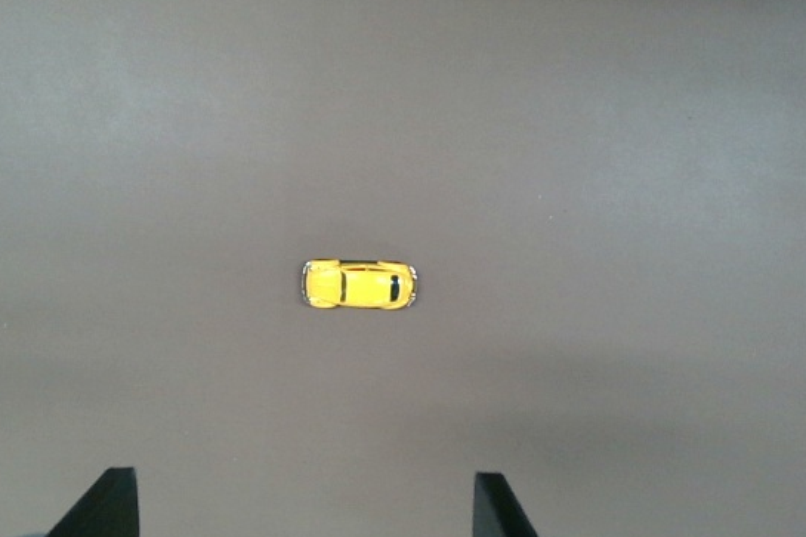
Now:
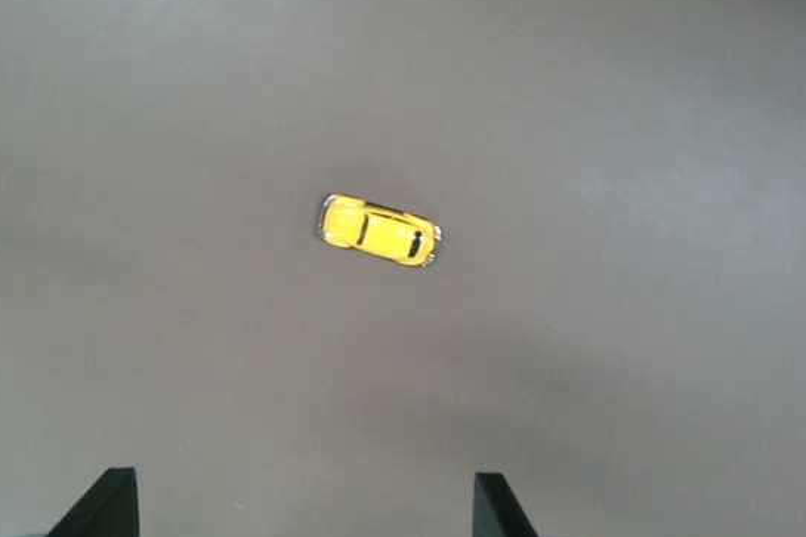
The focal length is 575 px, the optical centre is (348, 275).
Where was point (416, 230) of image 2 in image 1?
[392, 274]
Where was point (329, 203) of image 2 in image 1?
[306, 270]
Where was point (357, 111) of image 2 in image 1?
[311, 181]
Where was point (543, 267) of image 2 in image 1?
[520, 279]
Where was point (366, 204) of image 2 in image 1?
[340, 263]
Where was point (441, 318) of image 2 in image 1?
[438, 351]
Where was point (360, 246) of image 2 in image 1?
[344, 302]
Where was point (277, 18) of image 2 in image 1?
[219, 118]
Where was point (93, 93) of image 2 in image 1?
[71, 225]
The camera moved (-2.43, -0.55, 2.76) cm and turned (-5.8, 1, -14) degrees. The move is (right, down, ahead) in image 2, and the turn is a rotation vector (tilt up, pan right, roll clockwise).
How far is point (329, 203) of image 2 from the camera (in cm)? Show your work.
In image 1: (306, 270)
Lens distortion: small
Without the rotation = (306, 270) rotated by (5.8, -1, 14) degrees = (305, 201)
Disparity in x = 305 - 329 = -24 px
Pixels from centre = 305 - 348 = -43 px
Depth = (focal length * move right - pixels from centre * move ahead) / disparity = (575 * (-2.43) - (-43) * 2.76) / (-24) = (-1397.25 - (-118.68)) / (-24) = -1278.57 / (-24) = 53.3 cm
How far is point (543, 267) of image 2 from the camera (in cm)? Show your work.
In image 1: (520, 279)
Lens distortion: small
Without the rotation = (520, 279) rotated by (5.8, -1, 14) degrees = (510, 262)
Disparity in x = 510 - 543 = -33 px
Pixels from centre = 510 - 348 = 162 px
Depth = (focal length * move right - pixels from centre * move ahead) / disparity = (575 * (-2.43) - 162 * 2.76) / (-33) = (-1397.25 - 447.12) / (-33) = -1844.37 / (-33) = 55.9 cm
